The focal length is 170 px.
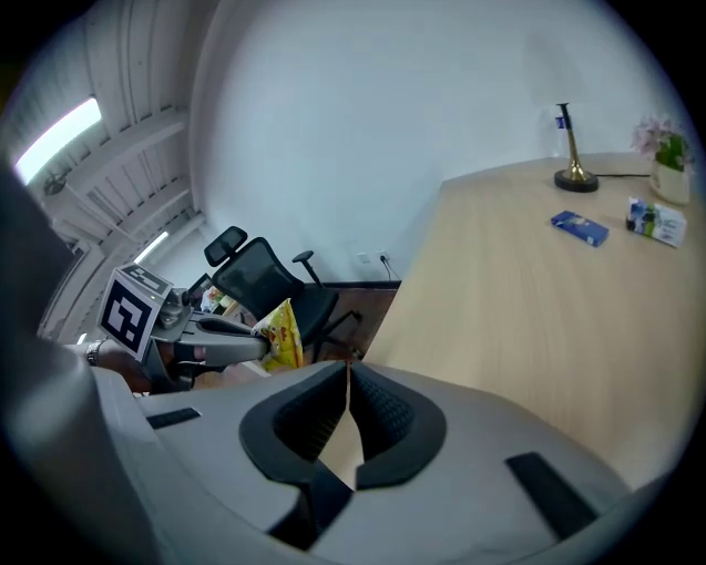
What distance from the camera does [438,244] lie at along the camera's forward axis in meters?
0.343

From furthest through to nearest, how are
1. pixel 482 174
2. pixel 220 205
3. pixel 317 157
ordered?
pixel 220 205 → pixel 317 157 → pixel 482 174

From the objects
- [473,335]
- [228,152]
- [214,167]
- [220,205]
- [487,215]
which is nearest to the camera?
[473,335]

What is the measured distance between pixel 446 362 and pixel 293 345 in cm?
17.9

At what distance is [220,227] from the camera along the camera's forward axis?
251.9 centimetres

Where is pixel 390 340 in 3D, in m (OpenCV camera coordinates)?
(0.054, 0.084, 0.231)

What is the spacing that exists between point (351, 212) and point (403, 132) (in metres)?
0.584

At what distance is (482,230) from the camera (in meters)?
0.291

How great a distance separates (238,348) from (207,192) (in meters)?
2.990

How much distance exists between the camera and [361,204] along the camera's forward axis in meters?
1.000

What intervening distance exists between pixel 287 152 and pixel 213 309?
1.193 m

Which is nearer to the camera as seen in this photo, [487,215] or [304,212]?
[487,215]

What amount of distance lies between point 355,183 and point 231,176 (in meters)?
1.489

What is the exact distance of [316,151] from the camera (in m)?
0.847

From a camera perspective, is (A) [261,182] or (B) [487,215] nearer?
(B) [487,215]

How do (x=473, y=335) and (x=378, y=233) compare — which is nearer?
(x=473, y=335)

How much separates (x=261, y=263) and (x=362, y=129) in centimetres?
106.7

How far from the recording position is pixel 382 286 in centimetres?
149.1

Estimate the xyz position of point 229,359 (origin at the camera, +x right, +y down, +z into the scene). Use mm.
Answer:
(-135, 85, 149)

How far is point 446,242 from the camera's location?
1.091ft

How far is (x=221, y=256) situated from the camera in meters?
0.941

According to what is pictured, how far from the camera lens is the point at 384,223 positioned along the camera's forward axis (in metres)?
1.026

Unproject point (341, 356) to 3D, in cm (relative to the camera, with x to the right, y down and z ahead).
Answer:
(-8.0, 54.1, 116.4)
